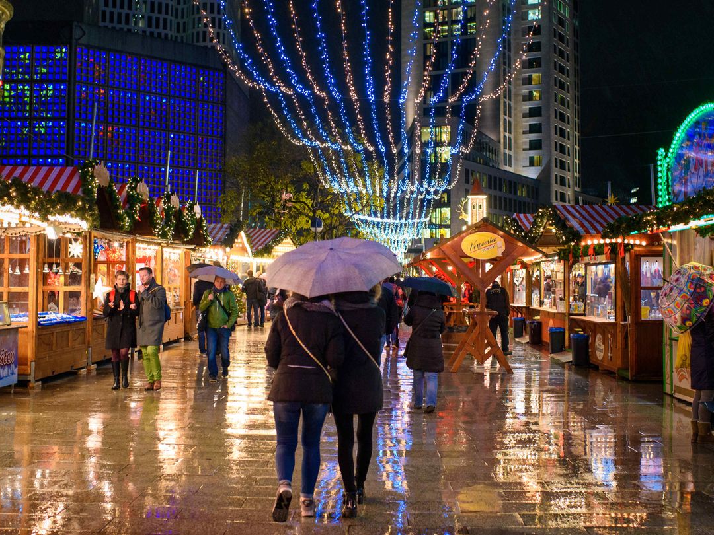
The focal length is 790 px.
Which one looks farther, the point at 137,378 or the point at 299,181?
the point at 299,181

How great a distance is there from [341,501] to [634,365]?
785 cm

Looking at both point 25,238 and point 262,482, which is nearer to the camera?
point 262,482

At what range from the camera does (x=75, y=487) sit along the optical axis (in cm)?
560

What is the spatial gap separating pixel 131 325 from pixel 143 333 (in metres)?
0.36

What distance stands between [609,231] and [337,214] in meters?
27.6

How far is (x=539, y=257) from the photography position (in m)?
17.1

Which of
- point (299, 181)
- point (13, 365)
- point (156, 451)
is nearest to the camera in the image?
point (156, 451)

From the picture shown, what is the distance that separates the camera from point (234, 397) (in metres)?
10.1

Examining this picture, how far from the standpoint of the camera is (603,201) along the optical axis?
3556 centimetres

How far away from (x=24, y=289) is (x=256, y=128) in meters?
31.6

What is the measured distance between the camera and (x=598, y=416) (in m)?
8.79

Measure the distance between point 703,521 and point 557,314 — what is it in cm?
1304

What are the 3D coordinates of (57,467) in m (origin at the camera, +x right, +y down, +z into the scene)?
(-2.33, 1.56, 6.19)

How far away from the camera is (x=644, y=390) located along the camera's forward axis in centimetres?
1104

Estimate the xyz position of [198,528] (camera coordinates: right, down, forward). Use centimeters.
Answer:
(-93, 154, 466)

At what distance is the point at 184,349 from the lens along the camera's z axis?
17548 mm

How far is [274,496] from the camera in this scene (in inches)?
213

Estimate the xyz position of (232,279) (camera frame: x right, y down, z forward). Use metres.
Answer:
(-1.90, 0.19, 12.09)

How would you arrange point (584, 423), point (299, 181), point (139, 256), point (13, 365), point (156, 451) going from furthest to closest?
1. point (299, 181)
2. point (139, 256)
3. point (13, 365)
4. point (584, 423)
5. point (156, 451)

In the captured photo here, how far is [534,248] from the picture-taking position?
14.8 m

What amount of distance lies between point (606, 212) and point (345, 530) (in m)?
12.9

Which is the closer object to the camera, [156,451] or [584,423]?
[156,451]
